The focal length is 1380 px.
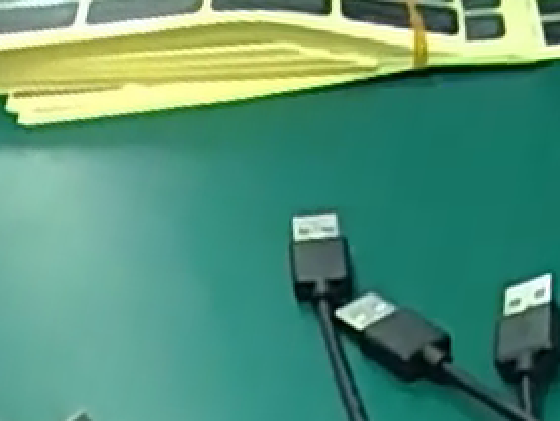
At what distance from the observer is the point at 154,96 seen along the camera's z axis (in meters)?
0.433

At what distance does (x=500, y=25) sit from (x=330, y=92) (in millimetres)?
56

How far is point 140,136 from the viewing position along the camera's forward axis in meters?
0.416

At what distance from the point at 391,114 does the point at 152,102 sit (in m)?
0.075

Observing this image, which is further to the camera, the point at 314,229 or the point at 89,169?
the point at 89,169

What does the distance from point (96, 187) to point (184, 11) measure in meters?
0.068

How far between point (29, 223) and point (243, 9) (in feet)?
0.310

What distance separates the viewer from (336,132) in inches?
17.38

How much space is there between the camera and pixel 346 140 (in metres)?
0.443

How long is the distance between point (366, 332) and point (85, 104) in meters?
0.154

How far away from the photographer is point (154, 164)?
0.406 metres

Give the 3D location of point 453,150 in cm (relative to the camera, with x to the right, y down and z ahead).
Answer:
(5.5, -1.9, 44.2)

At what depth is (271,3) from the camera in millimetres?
433

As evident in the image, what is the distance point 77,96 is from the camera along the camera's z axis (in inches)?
17.08

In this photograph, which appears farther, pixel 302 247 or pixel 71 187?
pixel 71 187

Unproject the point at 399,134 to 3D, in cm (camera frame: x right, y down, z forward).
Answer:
(3.7, -2.4, 43.8)

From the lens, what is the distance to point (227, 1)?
438mm

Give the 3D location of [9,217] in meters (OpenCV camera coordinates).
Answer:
(-0.086, 0.002, 0.435)

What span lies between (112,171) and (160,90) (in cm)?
3.7

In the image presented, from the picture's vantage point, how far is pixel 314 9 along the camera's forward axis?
1.429ft

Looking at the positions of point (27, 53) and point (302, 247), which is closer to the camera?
point (302, 247)
